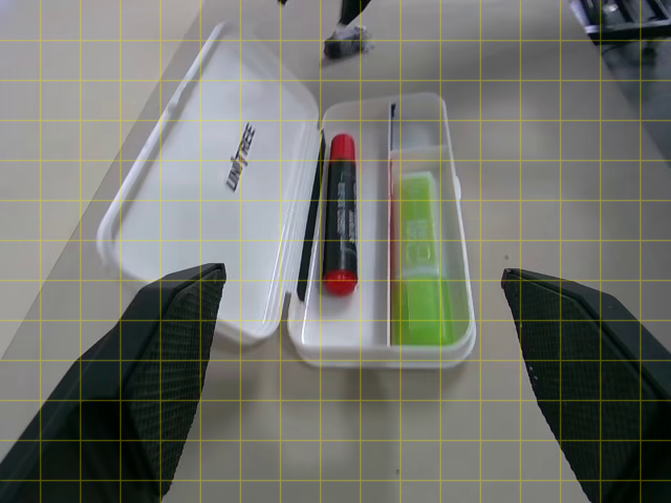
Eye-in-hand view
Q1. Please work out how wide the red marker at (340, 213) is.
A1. 2 centimetres

